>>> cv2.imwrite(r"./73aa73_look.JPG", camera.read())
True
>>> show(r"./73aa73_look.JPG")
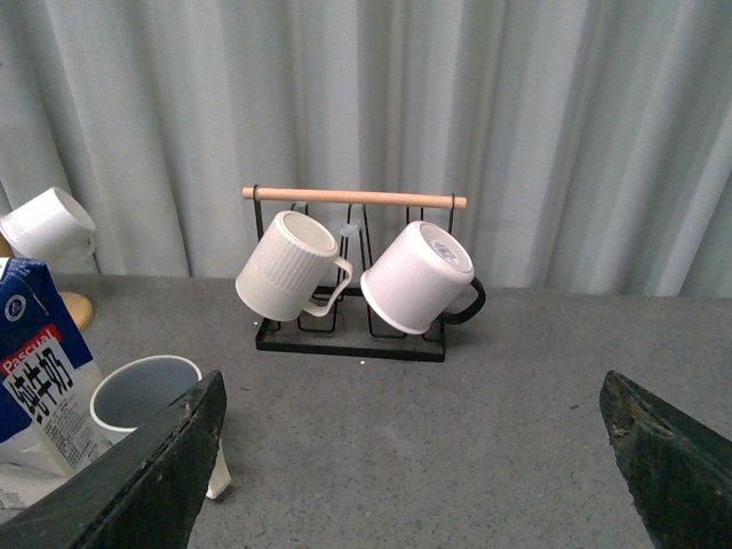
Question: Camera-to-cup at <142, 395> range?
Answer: 0.387 m

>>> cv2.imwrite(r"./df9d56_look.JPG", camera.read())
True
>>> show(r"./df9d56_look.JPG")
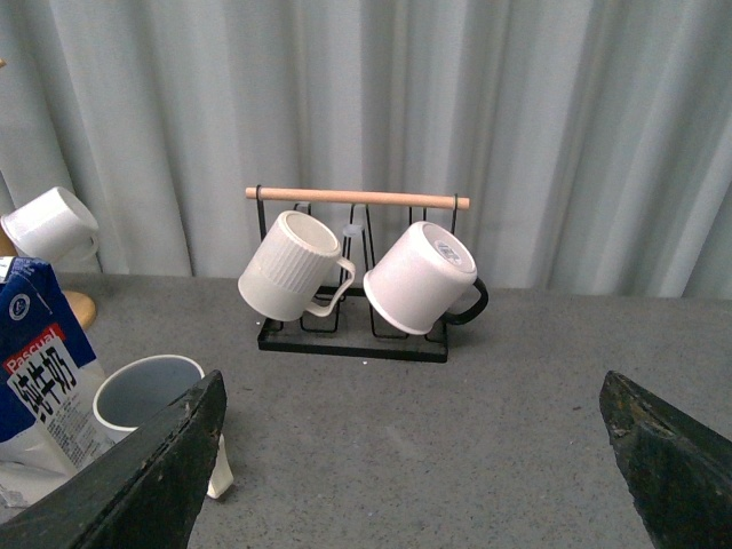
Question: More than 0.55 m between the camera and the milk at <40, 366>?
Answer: No

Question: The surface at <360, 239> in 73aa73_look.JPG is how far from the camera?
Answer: 0.504 m

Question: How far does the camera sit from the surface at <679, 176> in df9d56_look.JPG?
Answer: 0.614 m

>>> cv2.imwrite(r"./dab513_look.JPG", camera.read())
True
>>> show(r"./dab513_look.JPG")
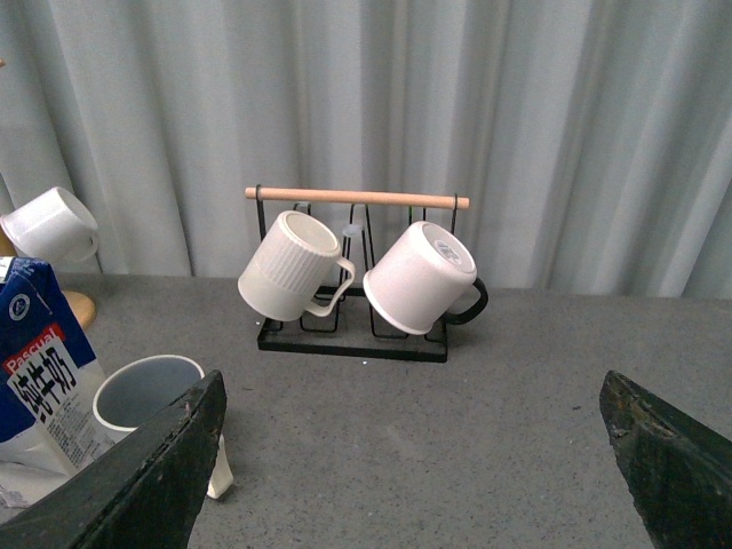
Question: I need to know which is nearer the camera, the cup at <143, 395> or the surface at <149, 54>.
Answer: The cup at <143, 395>

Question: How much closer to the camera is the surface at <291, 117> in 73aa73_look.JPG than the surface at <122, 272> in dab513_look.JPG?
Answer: 0.116 m

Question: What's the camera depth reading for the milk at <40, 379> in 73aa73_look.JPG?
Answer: 0.304 m

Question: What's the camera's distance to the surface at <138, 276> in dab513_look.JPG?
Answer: 0.705 m

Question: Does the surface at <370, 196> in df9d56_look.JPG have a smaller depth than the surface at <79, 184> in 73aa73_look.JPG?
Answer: Yes

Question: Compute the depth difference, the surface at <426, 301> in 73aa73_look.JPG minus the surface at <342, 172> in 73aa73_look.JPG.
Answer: -0.158 m

